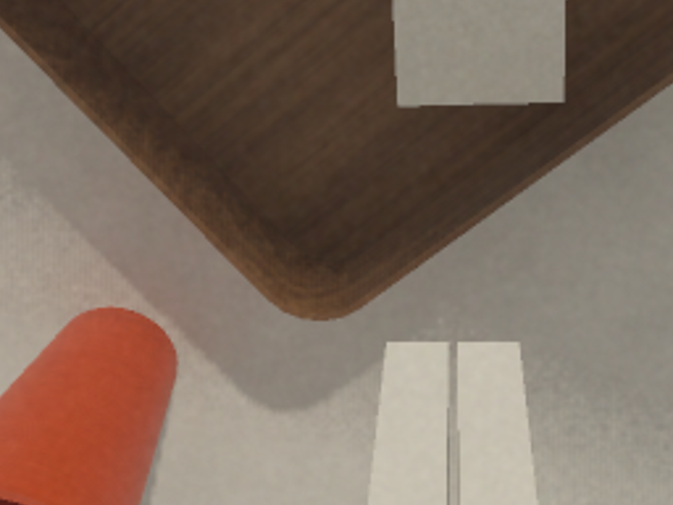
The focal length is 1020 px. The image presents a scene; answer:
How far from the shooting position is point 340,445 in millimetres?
413

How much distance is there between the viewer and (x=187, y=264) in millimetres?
384

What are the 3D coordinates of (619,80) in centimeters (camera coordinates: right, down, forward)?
(9.0, -5.5, 31.8)

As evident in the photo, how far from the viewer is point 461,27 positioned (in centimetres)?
28.3

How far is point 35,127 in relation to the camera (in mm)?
366

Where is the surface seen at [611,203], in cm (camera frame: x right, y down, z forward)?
(9.8, -1.7, 35.7)

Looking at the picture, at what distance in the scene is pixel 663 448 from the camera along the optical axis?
15.73 inches

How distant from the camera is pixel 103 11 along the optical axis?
0.342 meters

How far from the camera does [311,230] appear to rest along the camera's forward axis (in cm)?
37.0

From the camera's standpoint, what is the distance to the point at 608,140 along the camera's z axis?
1.137ft
